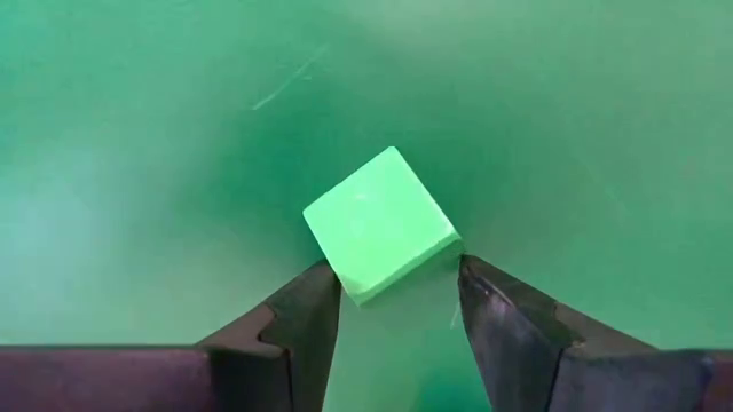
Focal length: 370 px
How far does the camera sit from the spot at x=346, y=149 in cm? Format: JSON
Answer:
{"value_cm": 9.8}
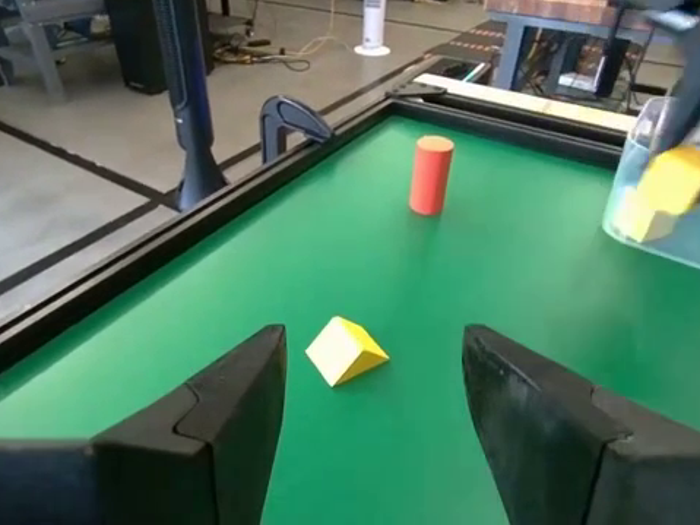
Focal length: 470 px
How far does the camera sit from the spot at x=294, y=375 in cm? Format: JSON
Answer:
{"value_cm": 27.3}
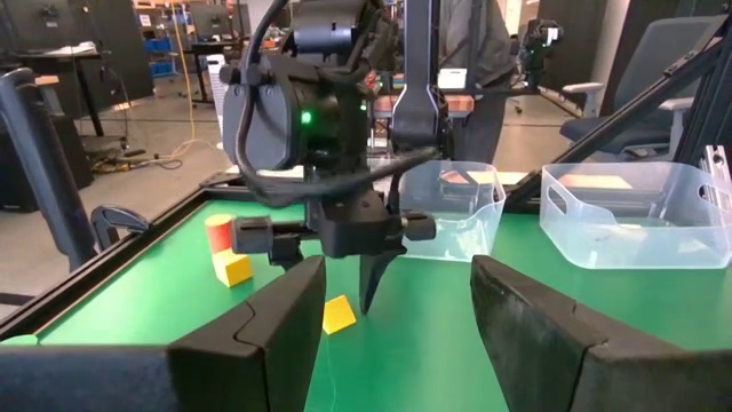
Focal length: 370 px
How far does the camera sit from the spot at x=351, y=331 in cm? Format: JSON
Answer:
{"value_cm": 34.4}
